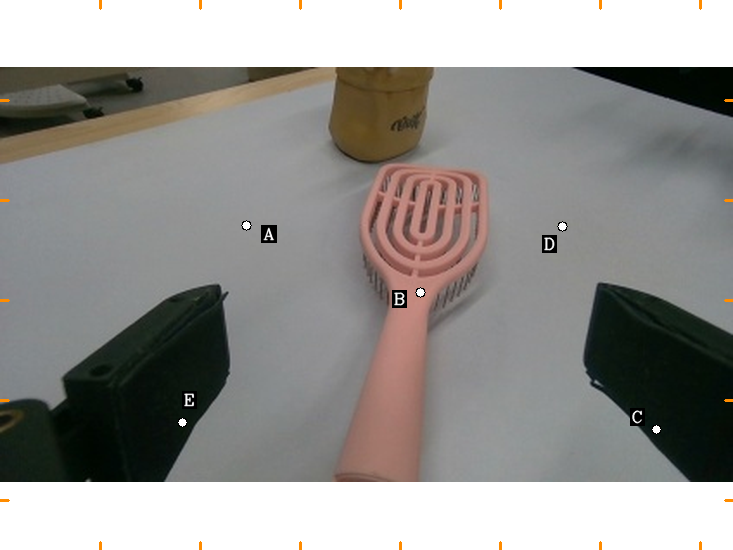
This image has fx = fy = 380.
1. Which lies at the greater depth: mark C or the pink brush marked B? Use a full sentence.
Between the pink brush marked B and mark C, the one that lies farther from the camera is the pink brush marked B.
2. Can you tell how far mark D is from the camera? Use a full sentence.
Mark D appears at a camera distance of 0.277 metres.
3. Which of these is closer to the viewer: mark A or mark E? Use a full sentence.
Of mark A and mark E, the one in front from the camera's view is mark E.
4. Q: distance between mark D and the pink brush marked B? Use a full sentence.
distance from mark D to the pink brush marked B is roughly 0.153 metres
